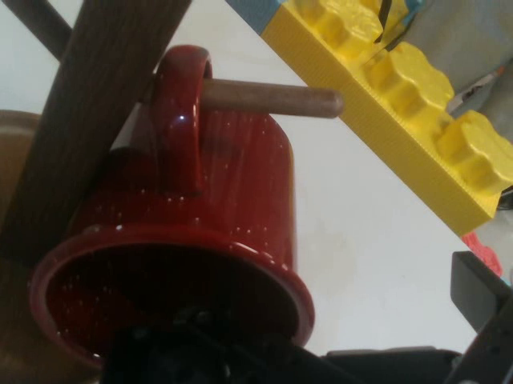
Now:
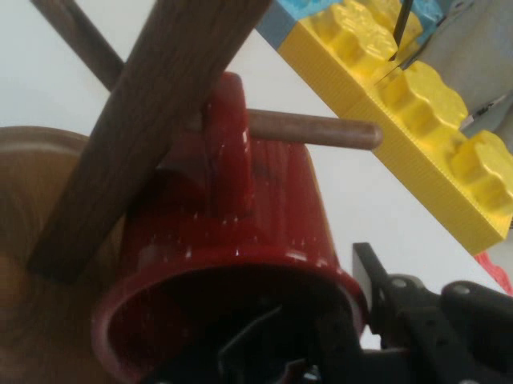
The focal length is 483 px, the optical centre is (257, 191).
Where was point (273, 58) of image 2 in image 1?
[253, 39]
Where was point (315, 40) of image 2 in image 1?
[299, 22]
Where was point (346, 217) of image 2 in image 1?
[328, 197]
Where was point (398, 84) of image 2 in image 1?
[384, 65]
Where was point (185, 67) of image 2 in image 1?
[132, 32]
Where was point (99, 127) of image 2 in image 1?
[51, 100]
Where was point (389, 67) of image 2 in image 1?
[375, 49]
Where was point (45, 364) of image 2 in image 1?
[15, 348]
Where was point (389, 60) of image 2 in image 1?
[375, 42]
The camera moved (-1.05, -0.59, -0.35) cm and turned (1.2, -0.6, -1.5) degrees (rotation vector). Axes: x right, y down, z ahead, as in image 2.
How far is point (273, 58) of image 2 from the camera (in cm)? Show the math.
Match in image 1: (253, 39)
Lens distortion: small
Corrected for the turn = (253, 39) rotated by (-1.2, 0.6, 1.5) degrees = (262, 50)
Shift in x = 262 − 273 = -11 px
Pixels from centre = 262 − 257 = 5 px
Depth = (focal length × move right − pixels from centre × move ahead) / shift = (483 × (-1.05) − 5 × (-0.35)) / (-11) = (-507.15 − (-1.75)) / (-11) = -505.4 / (-11) = 45.9 cm
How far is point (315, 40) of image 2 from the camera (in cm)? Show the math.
Match in image 1: (299, 22)
Lens distortion: small
Corrected for the turn = (299, 22) rotated by (-1.2, 0.6, 1.5) degrees = (308, 34)
Shift in x = 308 − 315 = -7 px, too small to triangulate
Depth by eye ≈ 70.1 cm
